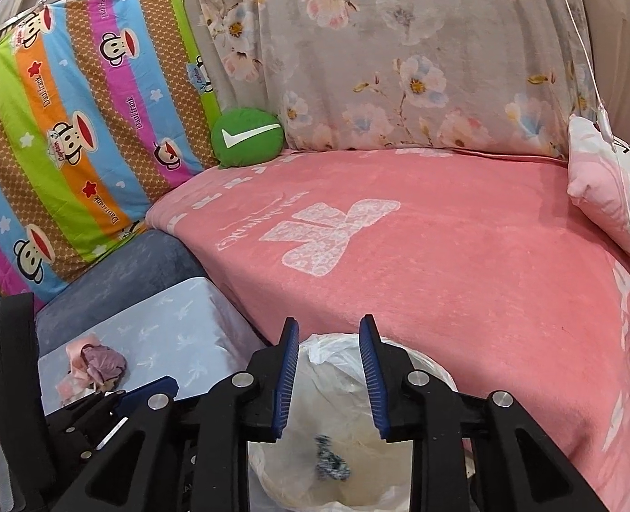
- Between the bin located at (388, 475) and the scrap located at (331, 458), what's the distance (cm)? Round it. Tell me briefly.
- Looks like 10 cm.
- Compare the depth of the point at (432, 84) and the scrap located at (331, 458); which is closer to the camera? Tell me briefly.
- The scrap located at (331, 458).
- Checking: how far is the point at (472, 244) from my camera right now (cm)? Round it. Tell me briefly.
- Estimated at 41 cm.
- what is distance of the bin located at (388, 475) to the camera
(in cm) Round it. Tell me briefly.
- Around 33 cm.
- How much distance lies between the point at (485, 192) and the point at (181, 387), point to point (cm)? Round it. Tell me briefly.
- About 69 cm apart.
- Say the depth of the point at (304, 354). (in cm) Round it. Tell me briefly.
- 36 cm or so.
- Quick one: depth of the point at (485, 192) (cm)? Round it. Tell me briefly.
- 52 cm or so.
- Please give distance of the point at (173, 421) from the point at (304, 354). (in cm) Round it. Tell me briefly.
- Straight line: 31 cm.
